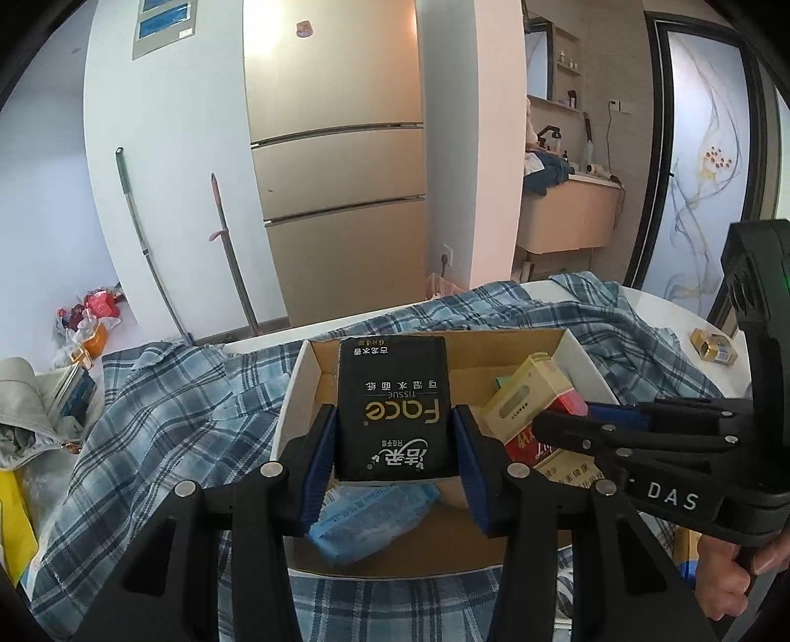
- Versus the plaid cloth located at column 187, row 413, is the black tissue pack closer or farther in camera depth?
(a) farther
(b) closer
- b
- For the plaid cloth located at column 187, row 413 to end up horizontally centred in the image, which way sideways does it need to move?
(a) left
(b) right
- b
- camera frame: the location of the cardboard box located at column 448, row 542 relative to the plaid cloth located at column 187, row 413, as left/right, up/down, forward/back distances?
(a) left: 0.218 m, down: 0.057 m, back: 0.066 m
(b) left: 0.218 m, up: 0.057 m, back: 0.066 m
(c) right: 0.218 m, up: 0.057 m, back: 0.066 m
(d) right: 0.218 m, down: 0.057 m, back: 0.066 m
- d
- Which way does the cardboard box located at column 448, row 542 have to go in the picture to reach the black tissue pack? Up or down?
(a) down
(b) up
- b
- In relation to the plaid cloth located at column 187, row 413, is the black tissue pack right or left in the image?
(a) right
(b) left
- a
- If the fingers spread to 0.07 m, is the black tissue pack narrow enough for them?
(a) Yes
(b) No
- a
